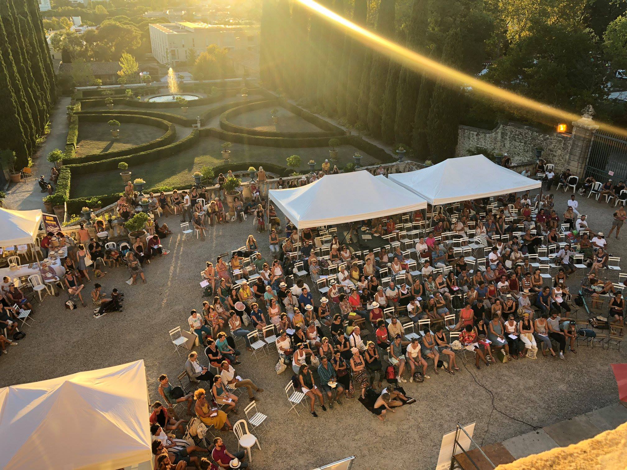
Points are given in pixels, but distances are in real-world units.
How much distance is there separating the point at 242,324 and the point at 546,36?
74.2 ft

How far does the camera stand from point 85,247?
14.8m

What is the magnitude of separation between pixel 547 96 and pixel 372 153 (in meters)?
10.6

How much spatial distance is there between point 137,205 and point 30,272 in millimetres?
5793

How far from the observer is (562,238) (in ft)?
50.2

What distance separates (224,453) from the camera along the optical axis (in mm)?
7383

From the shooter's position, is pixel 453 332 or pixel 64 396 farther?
pixel 453 332

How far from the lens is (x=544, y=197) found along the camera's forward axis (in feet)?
57.4

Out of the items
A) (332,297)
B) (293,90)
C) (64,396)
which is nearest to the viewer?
(64,396)

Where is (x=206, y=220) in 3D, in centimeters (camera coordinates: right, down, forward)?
(-425, -57, 1784)

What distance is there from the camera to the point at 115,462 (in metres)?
6.28

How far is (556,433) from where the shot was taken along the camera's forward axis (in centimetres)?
826

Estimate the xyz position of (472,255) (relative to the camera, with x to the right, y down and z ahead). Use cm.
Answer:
(516, 67, 1460)

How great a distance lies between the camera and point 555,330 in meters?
10.5

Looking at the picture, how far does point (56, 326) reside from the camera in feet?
38.5

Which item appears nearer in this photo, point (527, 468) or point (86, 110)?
point (527, 468)

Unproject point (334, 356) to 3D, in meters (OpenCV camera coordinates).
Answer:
(0.43, 2.51, 9.30)

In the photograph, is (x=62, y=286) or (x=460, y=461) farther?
(x=62, y=286)

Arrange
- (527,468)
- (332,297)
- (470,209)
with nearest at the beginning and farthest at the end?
(527,468)
(332,297)
(470,209)

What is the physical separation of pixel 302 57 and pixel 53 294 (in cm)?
3621

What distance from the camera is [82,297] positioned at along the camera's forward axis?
1276cm

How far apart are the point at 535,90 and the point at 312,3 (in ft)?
81.6

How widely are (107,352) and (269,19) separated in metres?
48.0
